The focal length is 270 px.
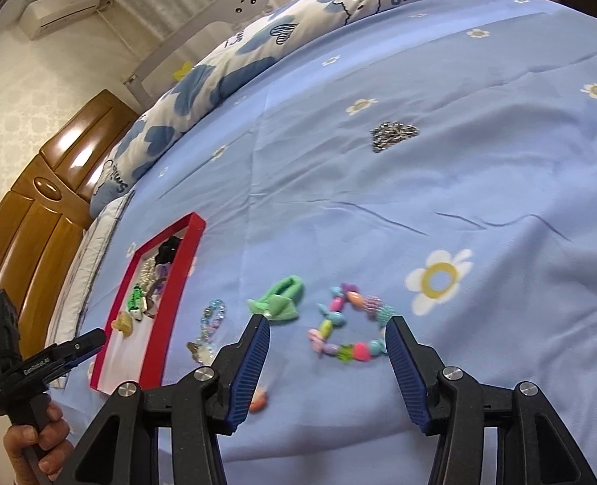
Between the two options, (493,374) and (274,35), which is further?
(274,35)

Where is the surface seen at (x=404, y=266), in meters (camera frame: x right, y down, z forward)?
(0.073, 0.017, 0.181)

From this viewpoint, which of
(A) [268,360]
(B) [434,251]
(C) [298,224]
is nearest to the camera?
(B) [434,251]

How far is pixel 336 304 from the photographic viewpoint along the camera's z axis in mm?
193

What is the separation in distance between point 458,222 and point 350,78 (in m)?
0.389

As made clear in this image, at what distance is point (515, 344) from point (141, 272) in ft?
1.718

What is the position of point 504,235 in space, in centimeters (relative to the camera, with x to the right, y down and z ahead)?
(12.7, -0.5, 13.6)

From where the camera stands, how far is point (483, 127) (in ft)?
0.651

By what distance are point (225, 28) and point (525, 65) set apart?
1608 millimetres

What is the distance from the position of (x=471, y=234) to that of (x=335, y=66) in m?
0.526

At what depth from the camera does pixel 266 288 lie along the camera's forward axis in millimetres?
251

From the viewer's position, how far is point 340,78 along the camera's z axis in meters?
0.457

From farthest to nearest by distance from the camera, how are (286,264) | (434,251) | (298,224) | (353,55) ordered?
(353,55), (298,224), (286,264), (434,251)

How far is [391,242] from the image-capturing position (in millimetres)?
200

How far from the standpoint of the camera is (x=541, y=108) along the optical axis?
158mm

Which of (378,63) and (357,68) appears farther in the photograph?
(357,68)

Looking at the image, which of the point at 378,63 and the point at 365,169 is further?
the point at 378,63

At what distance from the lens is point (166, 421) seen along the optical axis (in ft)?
0.211

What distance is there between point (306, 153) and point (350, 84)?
0.185 meters

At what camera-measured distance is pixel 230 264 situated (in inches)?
12.18

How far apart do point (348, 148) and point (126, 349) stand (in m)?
0.435

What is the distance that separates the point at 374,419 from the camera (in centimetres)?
12.9

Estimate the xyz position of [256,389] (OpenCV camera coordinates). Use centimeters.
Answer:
(-3.4, 11.1, 18.6)
